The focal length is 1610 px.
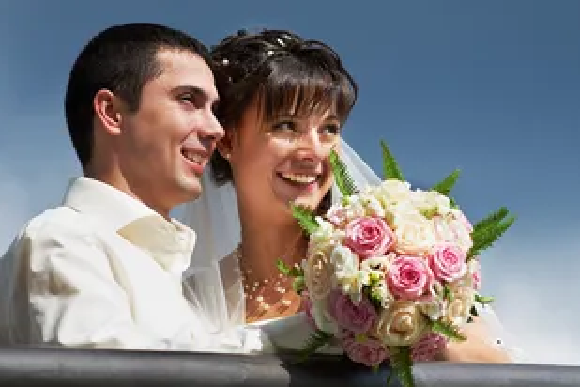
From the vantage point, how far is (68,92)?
382 cm

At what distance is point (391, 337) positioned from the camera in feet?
8.21

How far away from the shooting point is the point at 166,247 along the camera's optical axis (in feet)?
11.1

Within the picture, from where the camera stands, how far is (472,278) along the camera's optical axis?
2725 millimetres

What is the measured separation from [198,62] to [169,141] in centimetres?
26

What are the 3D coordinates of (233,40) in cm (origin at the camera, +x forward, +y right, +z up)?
(475, -16, 45)

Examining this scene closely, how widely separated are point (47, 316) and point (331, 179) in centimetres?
168

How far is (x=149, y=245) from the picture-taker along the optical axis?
11.1 feet

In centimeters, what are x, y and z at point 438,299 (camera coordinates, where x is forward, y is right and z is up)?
(260, 24, -17)

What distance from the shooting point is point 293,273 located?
109 inches

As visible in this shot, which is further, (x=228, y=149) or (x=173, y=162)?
(x=228, y=149)

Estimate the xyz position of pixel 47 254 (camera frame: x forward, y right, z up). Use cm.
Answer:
(300, -45, -11)

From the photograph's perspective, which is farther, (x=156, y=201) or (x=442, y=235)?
(x=156, y=201)

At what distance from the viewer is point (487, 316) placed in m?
4.19

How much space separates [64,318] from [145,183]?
0.82 metres

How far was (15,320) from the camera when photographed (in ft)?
10.1

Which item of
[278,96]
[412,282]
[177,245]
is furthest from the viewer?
[278,96]

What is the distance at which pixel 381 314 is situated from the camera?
2.53 metres

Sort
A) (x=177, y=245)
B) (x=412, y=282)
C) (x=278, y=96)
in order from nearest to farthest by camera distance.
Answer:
(x=412, y=282) → (x=177, y=245) → (x=278, y=96)

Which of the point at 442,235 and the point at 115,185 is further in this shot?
the point at 115,185

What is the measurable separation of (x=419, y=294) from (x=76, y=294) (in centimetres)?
67

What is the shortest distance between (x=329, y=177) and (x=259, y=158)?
209mm

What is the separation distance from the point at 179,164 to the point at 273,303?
0.91 meters
